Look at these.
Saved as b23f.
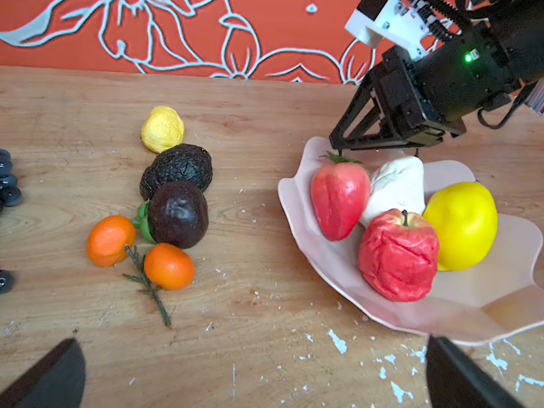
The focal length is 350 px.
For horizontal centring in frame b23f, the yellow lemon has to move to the right.
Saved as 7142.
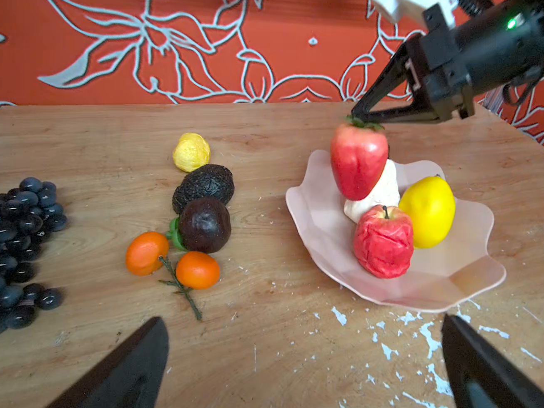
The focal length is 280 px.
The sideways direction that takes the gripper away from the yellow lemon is left.
